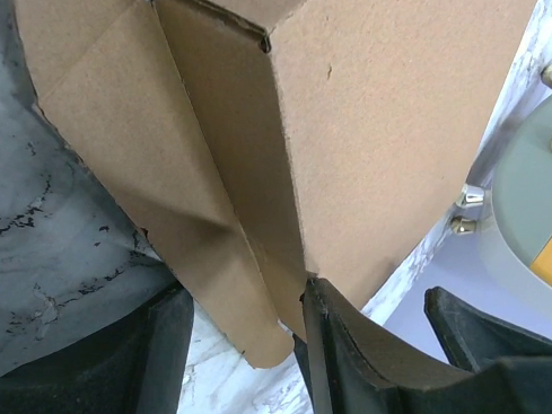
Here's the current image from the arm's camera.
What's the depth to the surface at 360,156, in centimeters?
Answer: 11.8 centimeters
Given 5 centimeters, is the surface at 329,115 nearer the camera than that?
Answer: no
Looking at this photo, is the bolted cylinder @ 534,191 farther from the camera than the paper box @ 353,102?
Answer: yes
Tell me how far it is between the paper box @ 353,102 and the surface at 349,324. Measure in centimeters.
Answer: 4.9 centimeters
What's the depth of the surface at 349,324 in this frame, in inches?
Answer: 3.8 inches
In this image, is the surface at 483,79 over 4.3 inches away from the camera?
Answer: yes
